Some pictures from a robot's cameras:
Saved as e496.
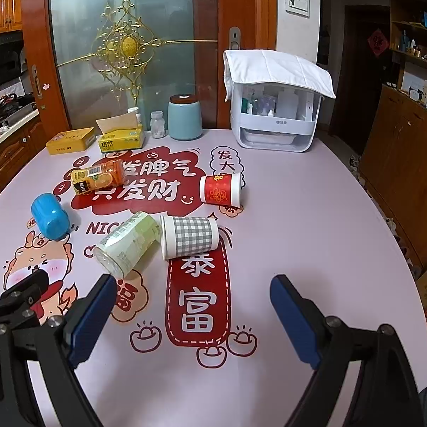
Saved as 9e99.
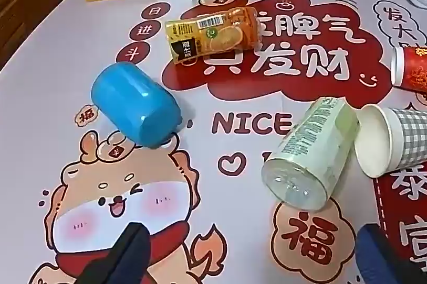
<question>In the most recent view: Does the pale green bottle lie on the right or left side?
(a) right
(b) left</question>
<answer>a</answer>
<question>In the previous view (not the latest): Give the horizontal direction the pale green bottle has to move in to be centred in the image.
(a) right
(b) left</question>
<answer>a</answer>
